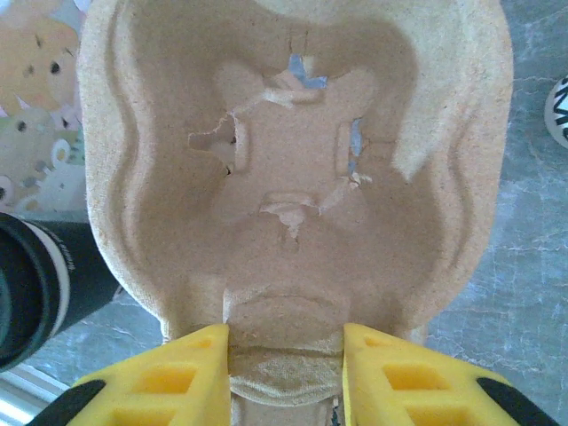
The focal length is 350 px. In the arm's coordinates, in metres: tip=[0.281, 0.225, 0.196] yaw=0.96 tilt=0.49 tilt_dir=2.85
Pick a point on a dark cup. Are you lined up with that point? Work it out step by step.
Dark cup: at (31, 287)
Going straight down, the gripper lands at: (289, 340)
Gap right in the image ≈ -0.145 m
Gap up in the image ≈ -0.004 m
Image right, in the arm's axes = (cos(yaw), sin(yaw)) = (cos(0.96), sin(0.96)) = (0.574, 0.819)
Image up, in the arm's axes = (-sin(yaw), cos(yaw)) = (-0.819, 0.574)
Move = gap right × image right + gap up × image up = -0.145 × (0.574, 0.819) + (-0.004) × (-0.819, 0.574) = (-0.080, -0.121) m
New position = tip + move = (0.281, 0.225) + (-0.080, -0.121) = (0.201, 0.104) m
Distance to move = √((-0.080)² + (-0.121)²) = 0.145 m
Lined up (within 0.02 m)? 0.145 ≥ 0.02, so no
